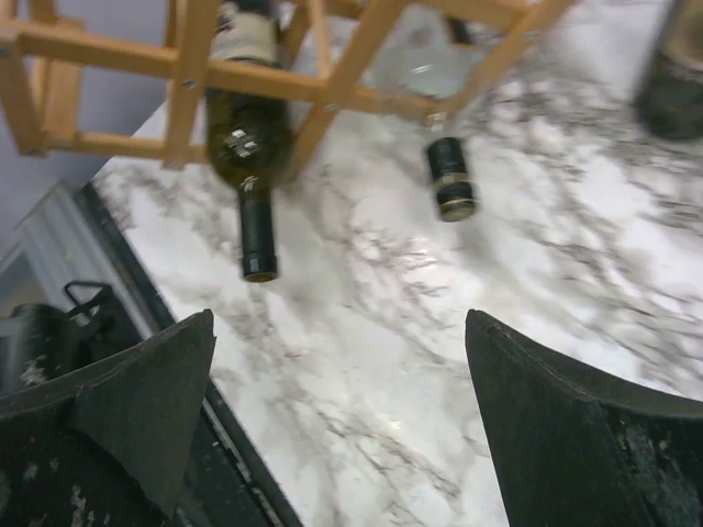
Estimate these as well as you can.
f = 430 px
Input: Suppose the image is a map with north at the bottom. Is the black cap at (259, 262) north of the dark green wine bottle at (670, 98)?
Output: yes
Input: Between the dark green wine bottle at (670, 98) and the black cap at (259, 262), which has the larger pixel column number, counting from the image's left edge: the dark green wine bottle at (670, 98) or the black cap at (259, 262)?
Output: the dark green wine bottle
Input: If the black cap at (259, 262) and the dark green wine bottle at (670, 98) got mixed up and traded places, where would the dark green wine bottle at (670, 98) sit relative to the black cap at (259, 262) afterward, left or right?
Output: left
